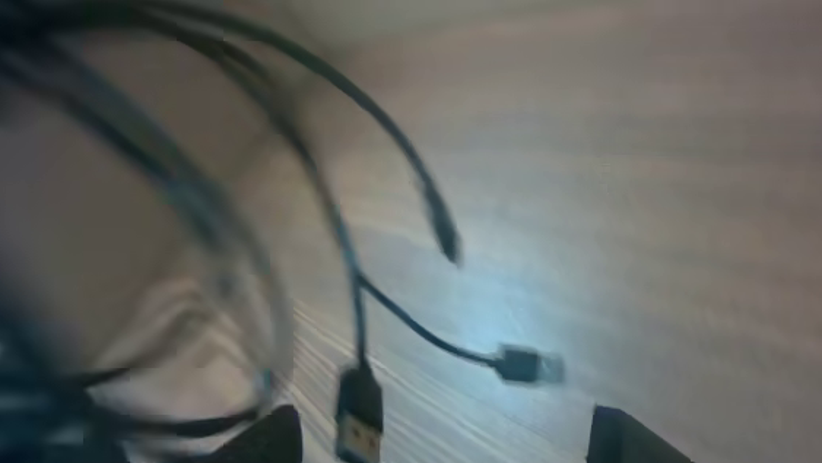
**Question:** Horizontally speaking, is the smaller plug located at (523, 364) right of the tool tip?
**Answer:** yes

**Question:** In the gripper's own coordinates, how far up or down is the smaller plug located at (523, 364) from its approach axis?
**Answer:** down: 18.1 cm

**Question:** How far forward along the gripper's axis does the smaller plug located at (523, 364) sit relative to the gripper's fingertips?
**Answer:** 25.8 cm

